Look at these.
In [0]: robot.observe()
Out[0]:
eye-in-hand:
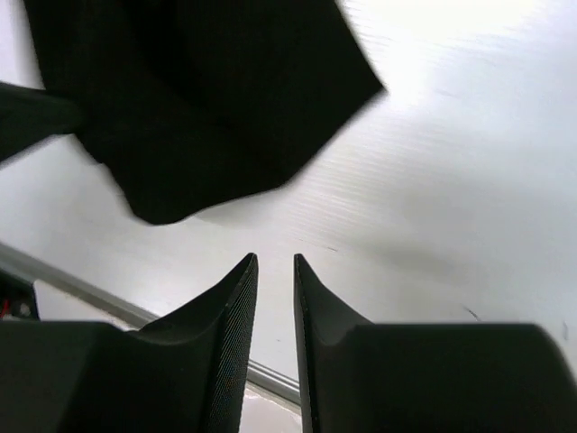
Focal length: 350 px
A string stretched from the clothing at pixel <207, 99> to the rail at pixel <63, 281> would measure 35.1 centimetres.
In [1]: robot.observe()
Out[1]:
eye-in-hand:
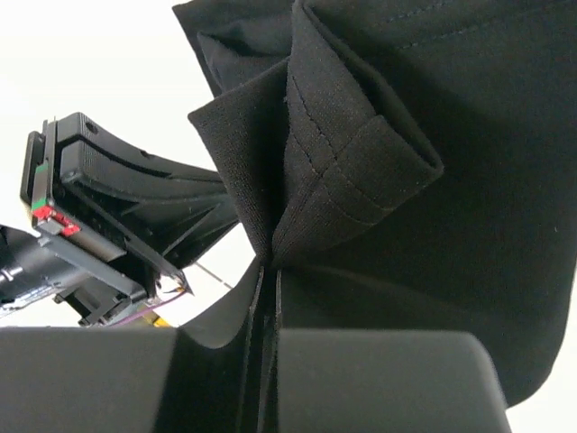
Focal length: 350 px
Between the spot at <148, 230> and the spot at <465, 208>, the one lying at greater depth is the spot at <148, 230>.
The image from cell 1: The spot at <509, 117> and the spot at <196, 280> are 48.8 centimetres apart.
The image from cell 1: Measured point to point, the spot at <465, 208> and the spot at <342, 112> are 6.6 centimetres apart.
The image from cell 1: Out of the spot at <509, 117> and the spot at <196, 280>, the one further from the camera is the spot at <196, 280>.
